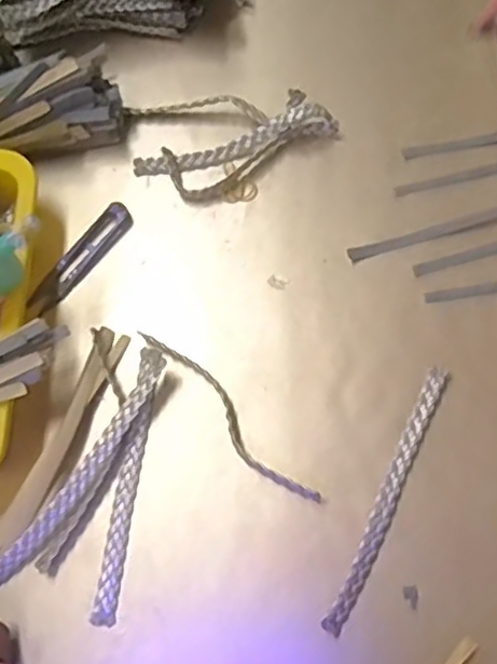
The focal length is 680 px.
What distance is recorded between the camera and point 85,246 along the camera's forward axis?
1.671 ft

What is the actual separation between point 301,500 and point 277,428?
48 mm

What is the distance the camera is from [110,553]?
42.3 cm

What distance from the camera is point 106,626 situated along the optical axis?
0.406 metres

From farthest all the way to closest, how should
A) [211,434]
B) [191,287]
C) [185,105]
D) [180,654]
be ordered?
[185,105] → [191,287] → [211,434] → [180,654]

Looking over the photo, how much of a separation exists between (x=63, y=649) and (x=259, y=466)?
156 millimetres

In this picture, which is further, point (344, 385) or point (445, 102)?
point (445, 102)

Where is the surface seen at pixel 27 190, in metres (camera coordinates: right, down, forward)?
(-0.157, -0.100, 0.494)

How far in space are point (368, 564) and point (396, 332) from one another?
149 mm

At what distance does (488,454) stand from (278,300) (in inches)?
6.69

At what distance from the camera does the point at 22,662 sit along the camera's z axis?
40.4 cm

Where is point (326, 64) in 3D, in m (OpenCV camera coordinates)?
(0.062, -0.213, 0.544)

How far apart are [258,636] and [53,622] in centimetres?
12.3

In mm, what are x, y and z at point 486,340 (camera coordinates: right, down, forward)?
(156, 6, 442)

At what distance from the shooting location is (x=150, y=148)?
21.27 inches

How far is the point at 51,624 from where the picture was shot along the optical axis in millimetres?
412

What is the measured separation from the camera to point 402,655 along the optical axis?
0.380 m

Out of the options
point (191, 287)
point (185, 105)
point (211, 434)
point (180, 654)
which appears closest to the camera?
point (180, 654)

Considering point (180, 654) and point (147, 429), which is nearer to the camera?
point (180, 654)

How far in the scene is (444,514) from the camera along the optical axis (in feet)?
1.320

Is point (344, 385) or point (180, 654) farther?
point (344, 385)

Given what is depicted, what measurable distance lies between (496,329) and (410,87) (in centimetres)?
20.7

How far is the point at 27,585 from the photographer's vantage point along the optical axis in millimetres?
422
